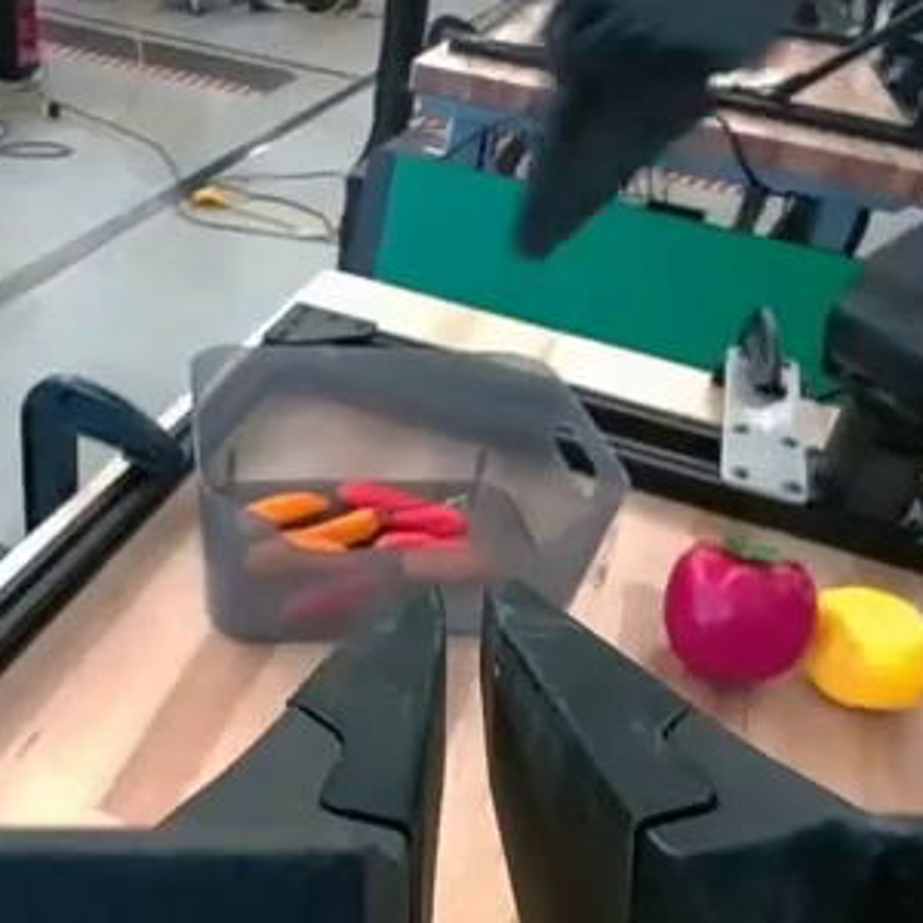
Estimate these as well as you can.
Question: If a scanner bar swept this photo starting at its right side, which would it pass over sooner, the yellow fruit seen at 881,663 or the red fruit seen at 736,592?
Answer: the yellow fruit

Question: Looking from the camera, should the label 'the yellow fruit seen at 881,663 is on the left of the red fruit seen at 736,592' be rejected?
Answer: yes

